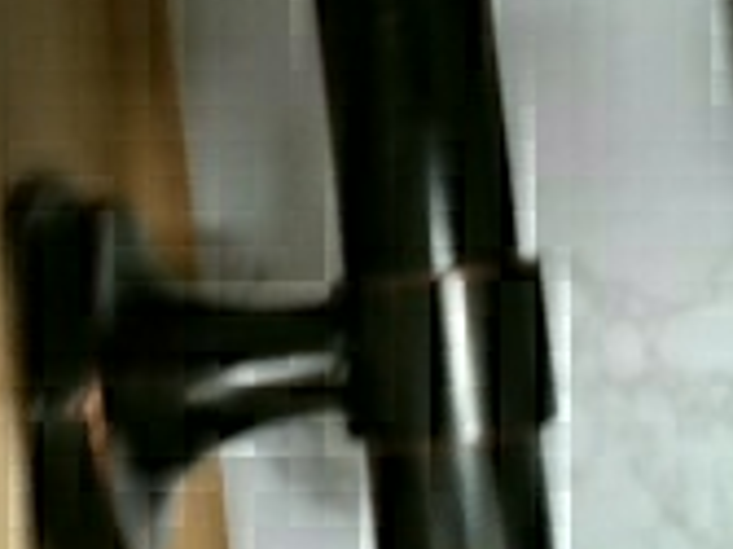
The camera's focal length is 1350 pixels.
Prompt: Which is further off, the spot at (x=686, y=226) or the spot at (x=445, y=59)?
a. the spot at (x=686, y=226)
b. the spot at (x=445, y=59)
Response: a

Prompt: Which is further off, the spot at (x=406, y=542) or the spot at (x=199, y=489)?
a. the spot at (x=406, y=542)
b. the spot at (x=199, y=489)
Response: b

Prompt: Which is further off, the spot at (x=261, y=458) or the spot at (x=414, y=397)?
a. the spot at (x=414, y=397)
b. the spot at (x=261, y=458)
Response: b

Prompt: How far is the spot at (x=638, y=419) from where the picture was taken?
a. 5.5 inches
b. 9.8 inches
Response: b

